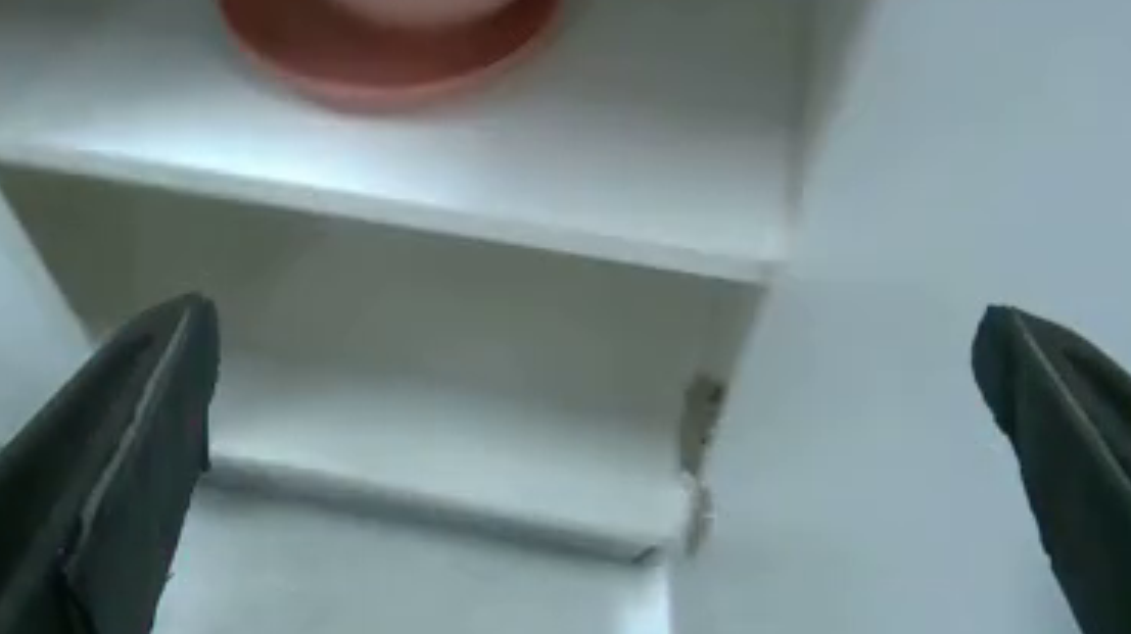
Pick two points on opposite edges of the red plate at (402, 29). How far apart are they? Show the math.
True size ≈ 16.1 cm
Opposite edges: (220, 4), (539, 48)
Size in the image = √((539 - 220)² + (48 - 4)²) = 322 px
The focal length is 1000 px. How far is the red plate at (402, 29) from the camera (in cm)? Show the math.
Depth = focal length · true size / size in the image = 1000 · 16.1 / 322 = 50.0 cm
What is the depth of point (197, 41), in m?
0.51
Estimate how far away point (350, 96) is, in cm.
46.1
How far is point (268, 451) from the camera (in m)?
0.69
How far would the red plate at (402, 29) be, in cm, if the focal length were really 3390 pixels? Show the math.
Depth = focal length · true size / size in the image = 3390 · 16.1 / 322 = 169.5 cm
